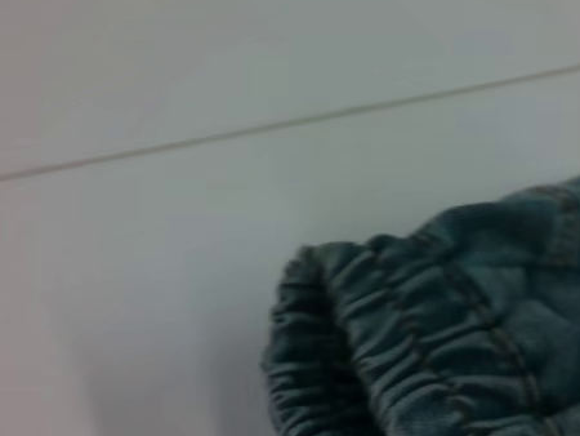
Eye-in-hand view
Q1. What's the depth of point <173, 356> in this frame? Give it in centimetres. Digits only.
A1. 27.4

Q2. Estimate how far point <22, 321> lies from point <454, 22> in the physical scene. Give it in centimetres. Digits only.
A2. 28.4

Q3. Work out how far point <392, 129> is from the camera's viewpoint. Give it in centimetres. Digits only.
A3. 36.9

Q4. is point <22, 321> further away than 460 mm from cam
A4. No.

